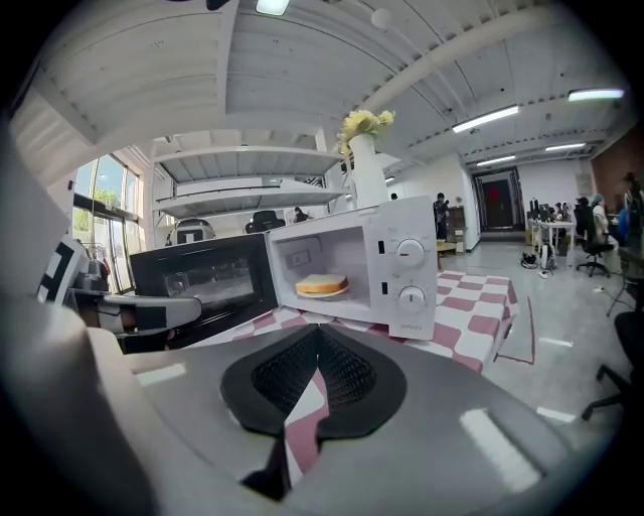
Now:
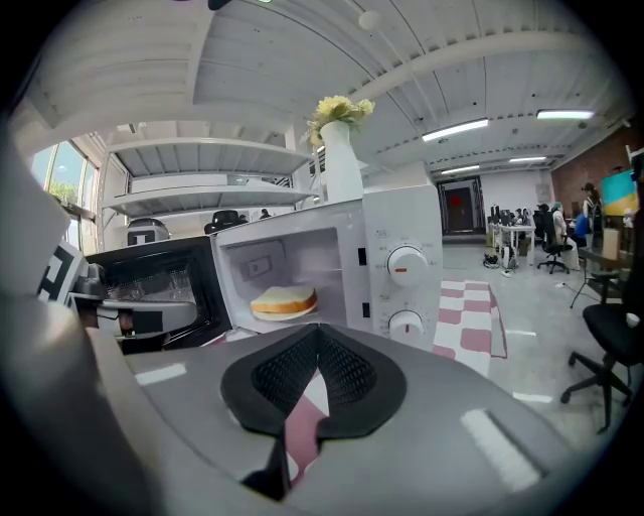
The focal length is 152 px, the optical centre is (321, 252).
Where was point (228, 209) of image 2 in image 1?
[266, 209]
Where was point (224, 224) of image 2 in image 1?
[264, 223]
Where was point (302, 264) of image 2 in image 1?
[335, 256]
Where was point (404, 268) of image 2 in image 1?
[406, 253]
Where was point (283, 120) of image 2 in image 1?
[312, 122]
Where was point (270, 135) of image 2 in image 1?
[300, 136]
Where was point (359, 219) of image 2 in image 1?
[378, 219]
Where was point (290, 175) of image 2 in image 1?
[322, 175]
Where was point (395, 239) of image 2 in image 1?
[402, 233]
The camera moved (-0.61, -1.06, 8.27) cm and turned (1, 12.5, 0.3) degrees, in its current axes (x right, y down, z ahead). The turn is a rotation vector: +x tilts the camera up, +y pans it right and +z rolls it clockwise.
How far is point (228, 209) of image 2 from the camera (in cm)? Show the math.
In image 1: (266, 209)
Lens distortion: too large to triangulate
Depth ≈ 152.0 cm
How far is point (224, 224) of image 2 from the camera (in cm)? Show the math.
In image 1: (264, 223)
Lens distortion: too large to triangulate
Depth ≈ 150.4 cm
